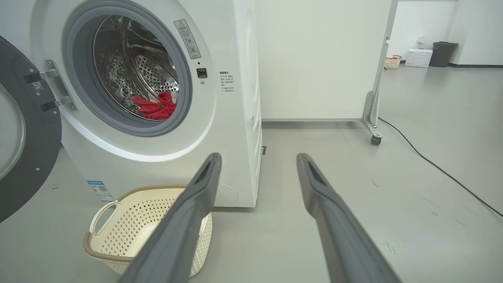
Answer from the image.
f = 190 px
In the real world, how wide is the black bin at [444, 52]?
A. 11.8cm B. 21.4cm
B
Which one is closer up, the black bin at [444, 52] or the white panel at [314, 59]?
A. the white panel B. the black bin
A
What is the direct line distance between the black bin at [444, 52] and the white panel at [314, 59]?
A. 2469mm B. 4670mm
A
